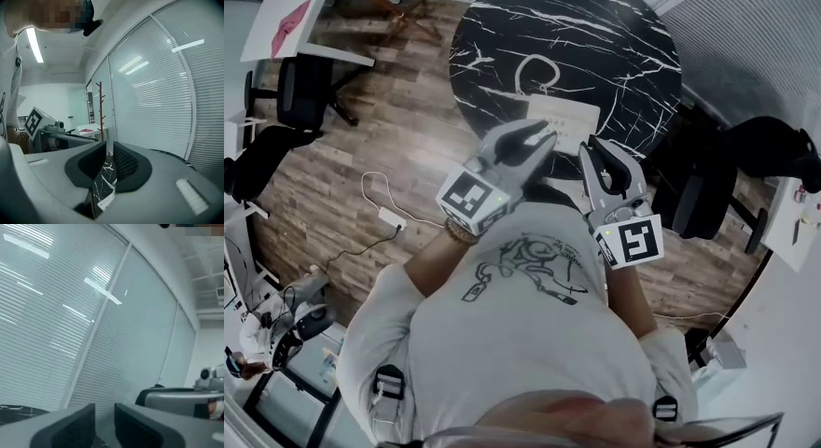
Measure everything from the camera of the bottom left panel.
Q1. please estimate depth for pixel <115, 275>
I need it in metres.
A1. 1.003

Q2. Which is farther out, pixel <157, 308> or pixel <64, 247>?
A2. pixel <157, 308>

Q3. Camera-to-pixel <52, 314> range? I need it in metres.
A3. 0.702

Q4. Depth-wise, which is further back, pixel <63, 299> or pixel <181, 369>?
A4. pixel <181, 369>

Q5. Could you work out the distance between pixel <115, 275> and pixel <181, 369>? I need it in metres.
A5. 2.038

